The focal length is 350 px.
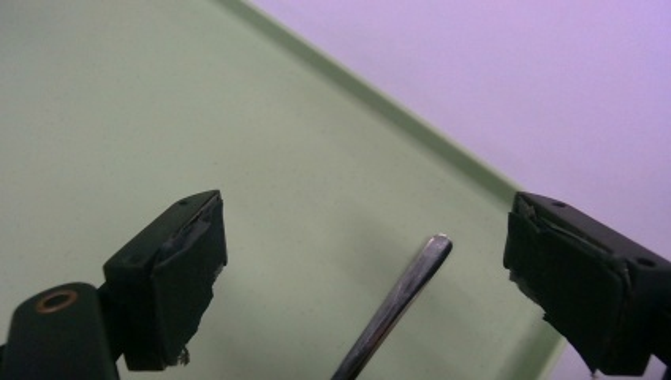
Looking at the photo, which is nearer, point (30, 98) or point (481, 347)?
point (481, 347)

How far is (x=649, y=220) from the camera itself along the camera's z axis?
0.515 feet

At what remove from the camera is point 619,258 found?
0.206 ft

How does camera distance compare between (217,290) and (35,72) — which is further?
(35,72)

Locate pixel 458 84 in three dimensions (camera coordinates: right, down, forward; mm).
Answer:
(66, -56, 184)

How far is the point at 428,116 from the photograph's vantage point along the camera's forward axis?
177mm

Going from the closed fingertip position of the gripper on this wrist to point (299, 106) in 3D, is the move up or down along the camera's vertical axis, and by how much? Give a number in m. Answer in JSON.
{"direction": "up", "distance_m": 0.049}

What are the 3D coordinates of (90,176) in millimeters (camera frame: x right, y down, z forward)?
(-119, -6, 167)

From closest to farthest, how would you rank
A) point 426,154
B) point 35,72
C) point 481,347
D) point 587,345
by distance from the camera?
point 587,345 → point 481,347 → point 426,154 → point 35,72

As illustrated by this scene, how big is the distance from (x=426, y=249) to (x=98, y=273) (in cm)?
14.5

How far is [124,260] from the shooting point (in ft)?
0.209

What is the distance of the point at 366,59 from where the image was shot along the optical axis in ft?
0.625

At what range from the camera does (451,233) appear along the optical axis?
0.153 metres

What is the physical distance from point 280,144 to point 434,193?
0.077 m

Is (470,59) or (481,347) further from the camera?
(470,59)

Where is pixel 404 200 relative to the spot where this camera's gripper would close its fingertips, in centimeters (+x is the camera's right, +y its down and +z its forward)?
(2.3, -0.2, 4.7)

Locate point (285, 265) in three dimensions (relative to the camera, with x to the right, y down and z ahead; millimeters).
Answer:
(-21, 33, 151)

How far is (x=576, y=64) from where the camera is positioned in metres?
0.188

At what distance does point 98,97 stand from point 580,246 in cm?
21.7

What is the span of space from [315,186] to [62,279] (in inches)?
4.69

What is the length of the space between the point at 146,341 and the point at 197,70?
0.518 feet

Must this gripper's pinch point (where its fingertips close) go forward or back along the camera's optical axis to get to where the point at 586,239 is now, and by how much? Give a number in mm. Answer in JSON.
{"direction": "back", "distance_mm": 42}

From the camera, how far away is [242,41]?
192mm

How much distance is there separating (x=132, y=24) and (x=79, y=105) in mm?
57

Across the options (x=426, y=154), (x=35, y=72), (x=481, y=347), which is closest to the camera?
(x=481, y=347)

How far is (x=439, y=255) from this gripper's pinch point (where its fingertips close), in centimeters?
5.7

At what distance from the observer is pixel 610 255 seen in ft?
0.211
